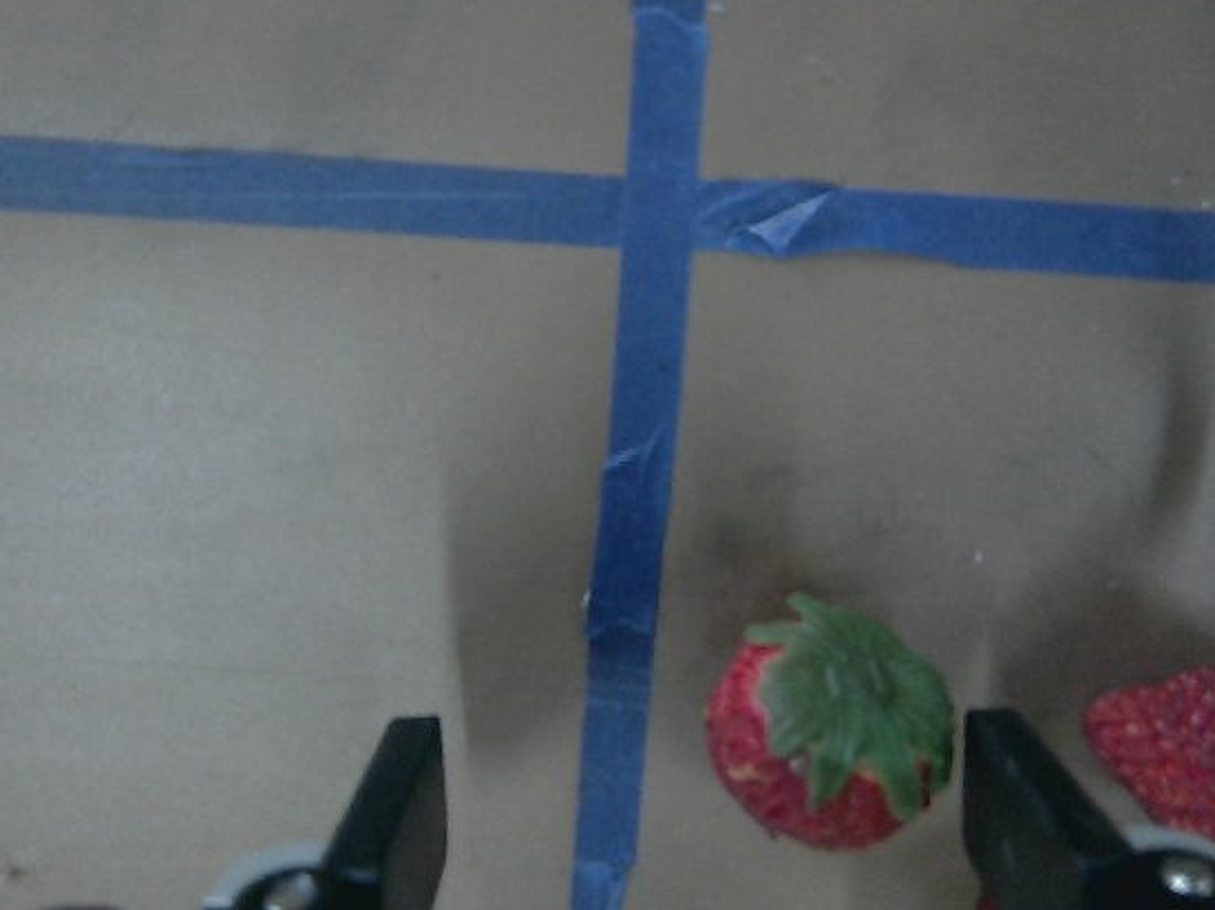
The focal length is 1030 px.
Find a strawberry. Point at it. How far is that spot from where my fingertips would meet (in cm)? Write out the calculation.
Where the fingertips would meet: at (699, 752), depth ≈ 16.0 cm
Strawberry: at (827, 712), depth ≈ 13.3 cm
Forward = object depth − fingertip depth = 13.3 − 16.0 = -2.7 cm
Right of the fingertips ≈ 1.4 cm
Down from the fingertips ≈ -1.5 cm
Total distance = √(forward² + right² + down²) = √((-2.7)² + 1.4² + (-1.5)²) = 3.4 cm
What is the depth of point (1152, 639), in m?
0.158
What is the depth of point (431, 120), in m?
0.141
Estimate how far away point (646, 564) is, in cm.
15.4
